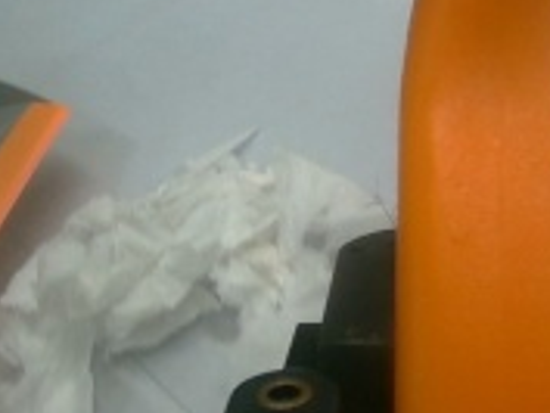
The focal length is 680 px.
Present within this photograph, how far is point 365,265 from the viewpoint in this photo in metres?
0.097

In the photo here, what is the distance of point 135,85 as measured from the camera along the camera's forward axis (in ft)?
1.245

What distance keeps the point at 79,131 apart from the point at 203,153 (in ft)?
0.249

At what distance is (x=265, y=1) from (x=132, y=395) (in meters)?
0.256

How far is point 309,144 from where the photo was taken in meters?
0.307

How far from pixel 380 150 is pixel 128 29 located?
0.202 metres

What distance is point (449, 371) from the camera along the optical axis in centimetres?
6.8

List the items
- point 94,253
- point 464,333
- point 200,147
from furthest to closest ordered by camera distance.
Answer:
point 200,147
point 94,253
point 464,333

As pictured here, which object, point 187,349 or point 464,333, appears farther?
point 187,349

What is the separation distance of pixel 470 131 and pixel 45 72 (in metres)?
0.375

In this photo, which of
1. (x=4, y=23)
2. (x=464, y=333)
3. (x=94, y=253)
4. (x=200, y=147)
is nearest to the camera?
(x=464, y=333)

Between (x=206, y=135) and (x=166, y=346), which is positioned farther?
(x=206, y=135)

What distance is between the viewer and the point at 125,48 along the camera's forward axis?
0.410 metres

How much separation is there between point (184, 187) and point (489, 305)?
0.214 metres

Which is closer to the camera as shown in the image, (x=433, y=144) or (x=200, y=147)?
(x=433, y=144)

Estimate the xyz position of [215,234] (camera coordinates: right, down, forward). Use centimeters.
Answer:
(-1.8, 1.0, 23.2)

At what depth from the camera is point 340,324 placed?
82 mm

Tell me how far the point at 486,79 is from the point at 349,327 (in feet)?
0.112

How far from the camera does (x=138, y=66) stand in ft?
1.287

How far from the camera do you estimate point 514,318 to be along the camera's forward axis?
0.068 meters

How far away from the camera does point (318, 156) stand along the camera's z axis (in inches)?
11.78

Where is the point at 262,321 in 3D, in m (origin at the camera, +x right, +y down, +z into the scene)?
(-0.003, 0.036, 0.212)

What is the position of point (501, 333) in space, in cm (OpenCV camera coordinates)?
(2.4, 1.3, 6.7)
